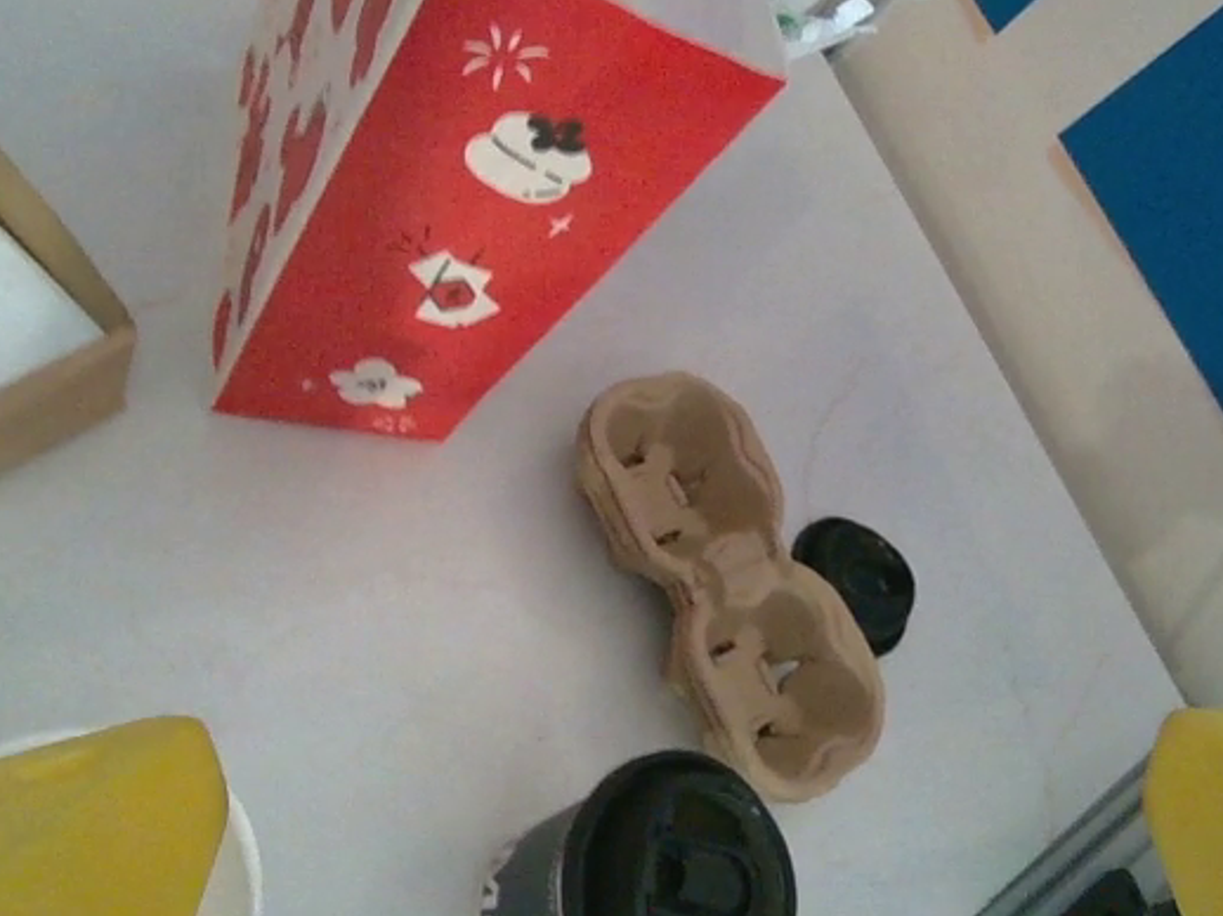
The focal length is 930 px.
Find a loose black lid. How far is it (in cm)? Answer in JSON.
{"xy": [855, 577], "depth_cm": 55.3}
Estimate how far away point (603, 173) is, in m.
0.30
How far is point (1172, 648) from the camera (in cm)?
75.8
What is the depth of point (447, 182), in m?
0.30
